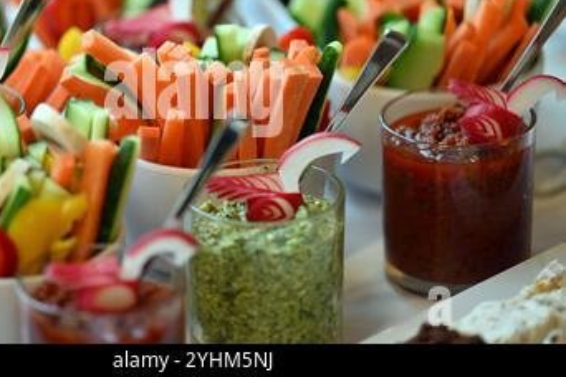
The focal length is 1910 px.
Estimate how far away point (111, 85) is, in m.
0.983
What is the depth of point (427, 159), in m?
0.949
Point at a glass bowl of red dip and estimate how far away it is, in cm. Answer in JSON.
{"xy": [452, 195], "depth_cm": 95.0}
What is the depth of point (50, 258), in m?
0.865
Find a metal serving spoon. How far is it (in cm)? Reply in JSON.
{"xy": [33, 4], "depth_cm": 102.5}
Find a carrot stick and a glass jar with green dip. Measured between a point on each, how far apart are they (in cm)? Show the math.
Carrot stick: pixel (93, 194), depth ~ 87.2 cm
Glass jar with green dip: pixel (268, 267), depth ~ 86.7 cm
Gap across the image ~ 8.7 cm
Depth gap = 87.2 - 86.7 = 0.5 cm
Straight-line distance = sqrt(gap across the image**2 + depth gap**2) = sqrt(8.7**2 + 0.5**2) = 8.7 cm
